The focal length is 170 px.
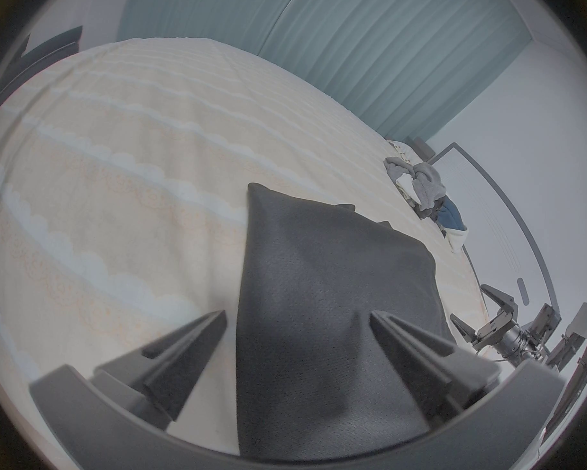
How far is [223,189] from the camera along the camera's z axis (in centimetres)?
12.4

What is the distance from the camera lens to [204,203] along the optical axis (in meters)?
0.109

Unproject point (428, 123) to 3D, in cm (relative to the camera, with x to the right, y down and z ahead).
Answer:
(130.3, -108.4, 113.0)

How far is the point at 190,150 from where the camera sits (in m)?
0.125

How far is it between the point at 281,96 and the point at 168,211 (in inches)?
15.91

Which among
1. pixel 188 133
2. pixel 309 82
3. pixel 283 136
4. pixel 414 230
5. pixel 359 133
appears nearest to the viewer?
pixel 188 133

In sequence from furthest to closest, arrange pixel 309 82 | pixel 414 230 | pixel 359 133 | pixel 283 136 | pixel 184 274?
pixel 309 82 → pixel 359 133 → pixel 414 230 → pixel 283 136 → pixel 184 274

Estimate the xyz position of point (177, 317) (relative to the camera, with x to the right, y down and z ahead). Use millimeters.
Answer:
(-59, 42, 69)

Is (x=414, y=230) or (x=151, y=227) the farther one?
(x=414, y=230)

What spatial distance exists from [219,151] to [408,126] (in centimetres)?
187.9

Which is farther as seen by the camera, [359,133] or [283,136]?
[359,133]

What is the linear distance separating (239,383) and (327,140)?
0.370 m

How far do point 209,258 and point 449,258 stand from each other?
68.7 cm

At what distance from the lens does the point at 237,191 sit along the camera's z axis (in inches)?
5.11

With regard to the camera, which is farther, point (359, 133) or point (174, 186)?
point (359, 133)

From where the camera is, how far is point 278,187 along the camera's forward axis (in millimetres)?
157

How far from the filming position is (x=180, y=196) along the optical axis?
0.335ft

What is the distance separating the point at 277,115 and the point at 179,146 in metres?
0.195

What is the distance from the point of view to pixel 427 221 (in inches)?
18.33

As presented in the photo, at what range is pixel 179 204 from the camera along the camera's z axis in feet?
0.325

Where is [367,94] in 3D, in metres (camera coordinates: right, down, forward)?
(0.607, -1.171, 1.052)

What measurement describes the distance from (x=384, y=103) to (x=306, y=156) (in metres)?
1.548

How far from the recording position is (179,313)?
7.1 cm
